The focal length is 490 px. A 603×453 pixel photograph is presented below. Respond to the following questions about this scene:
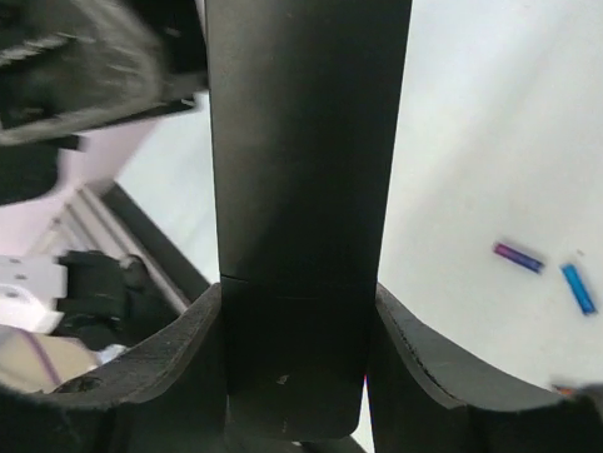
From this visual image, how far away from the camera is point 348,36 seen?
0.10 meters

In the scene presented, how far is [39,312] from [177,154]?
325 mm

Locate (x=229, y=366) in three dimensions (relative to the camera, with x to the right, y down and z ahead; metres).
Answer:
(-0.020, 0.038, 0.134)

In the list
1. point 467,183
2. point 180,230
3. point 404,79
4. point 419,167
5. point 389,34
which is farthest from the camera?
point 180,230

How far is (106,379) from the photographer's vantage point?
0.253 ft

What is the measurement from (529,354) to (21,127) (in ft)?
1.27

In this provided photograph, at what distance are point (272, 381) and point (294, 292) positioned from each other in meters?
0.03

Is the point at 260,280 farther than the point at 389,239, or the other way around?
the point at 389,239

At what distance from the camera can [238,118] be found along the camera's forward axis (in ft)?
0.34

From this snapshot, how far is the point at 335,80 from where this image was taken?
0.10 metres

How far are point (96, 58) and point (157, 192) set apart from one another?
0.59 metres

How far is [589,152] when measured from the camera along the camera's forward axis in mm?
430

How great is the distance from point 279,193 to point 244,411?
2.64 inches

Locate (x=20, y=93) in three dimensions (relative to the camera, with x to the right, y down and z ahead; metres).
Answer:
(-0.090, -0.043, 0.156)

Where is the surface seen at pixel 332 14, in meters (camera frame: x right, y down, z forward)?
(0.006, -0.041, 0.096)

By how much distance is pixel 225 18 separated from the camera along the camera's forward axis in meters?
0.10

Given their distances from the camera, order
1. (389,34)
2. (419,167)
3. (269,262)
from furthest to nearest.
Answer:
1. (419,167)
2. (269,262)
3. (389,34)

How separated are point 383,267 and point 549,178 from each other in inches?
6.75

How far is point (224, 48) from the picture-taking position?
0.10 meters

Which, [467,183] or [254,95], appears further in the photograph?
[467,183]

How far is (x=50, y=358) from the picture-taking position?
670mm

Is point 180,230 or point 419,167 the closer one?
point 419,167

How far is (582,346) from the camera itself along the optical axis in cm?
37.8
